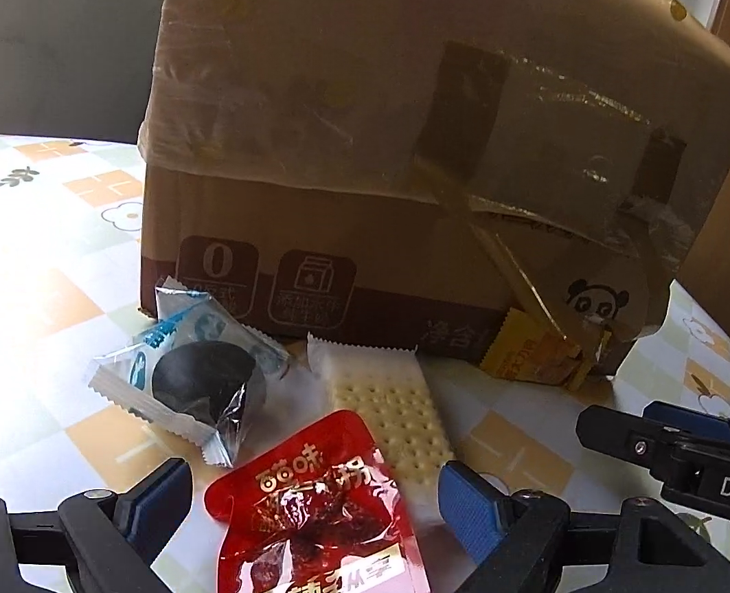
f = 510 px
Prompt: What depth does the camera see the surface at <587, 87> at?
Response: 0.192 meters

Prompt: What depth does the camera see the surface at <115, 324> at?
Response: 0.227 meters

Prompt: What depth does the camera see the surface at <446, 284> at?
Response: 0.244 meters

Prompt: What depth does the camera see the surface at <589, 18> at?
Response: 0.172 meters

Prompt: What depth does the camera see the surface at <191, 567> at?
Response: 0.139 meters

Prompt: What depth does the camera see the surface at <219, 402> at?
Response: 0.183 meters

